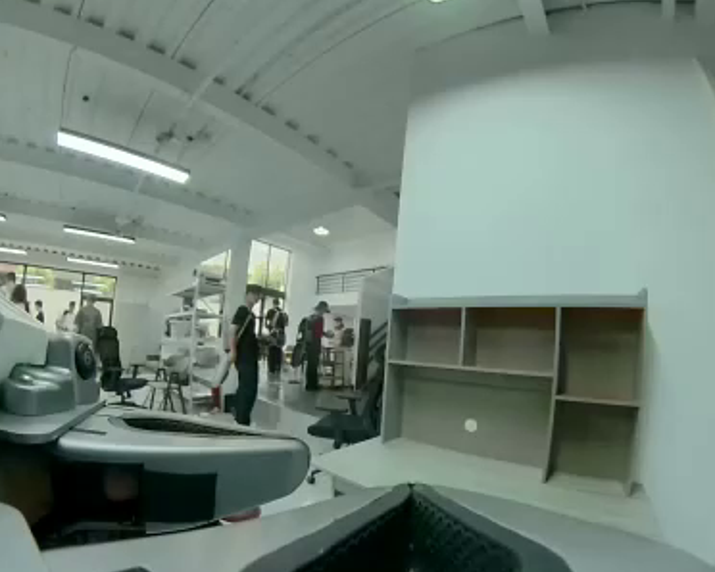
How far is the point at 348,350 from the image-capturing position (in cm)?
459.7

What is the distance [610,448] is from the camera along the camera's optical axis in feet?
1.855

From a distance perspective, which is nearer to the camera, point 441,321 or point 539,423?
point 539,423

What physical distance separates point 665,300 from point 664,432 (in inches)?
16.36

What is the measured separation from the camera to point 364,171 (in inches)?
116.30

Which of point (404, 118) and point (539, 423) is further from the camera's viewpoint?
point (404, 118)

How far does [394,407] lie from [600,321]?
814 mm

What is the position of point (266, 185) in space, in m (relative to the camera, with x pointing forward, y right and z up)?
(3.388, -1.057, 1.166)

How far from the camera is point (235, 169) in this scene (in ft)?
10.140

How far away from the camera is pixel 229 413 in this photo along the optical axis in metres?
3.835

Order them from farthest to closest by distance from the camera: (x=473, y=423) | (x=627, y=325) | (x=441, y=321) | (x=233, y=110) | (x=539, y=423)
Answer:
(x=233, y=110), (x=441, y=321), (x=473, y=423), (x=539, y=423), (x=627, y=325)

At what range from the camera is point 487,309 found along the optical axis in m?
0.968

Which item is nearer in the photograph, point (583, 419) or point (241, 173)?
point (583, 419)

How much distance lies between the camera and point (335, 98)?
204.8 centimetres

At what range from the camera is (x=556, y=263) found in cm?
84.1

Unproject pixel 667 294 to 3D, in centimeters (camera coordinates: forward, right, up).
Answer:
(57.7, 92.1, 2.7)

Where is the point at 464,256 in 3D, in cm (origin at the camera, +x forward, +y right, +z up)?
(108.3, 40.7, 12.6)

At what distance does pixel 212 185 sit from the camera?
11.220 ft

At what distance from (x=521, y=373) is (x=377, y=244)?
12.090ft

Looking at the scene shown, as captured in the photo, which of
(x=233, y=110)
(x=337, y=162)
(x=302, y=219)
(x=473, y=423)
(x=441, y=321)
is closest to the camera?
(x=473, y=423)

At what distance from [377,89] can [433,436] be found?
7.108 feet

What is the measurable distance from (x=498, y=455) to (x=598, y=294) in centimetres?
65.3

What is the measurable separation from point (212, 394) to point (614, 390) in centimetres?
457.7
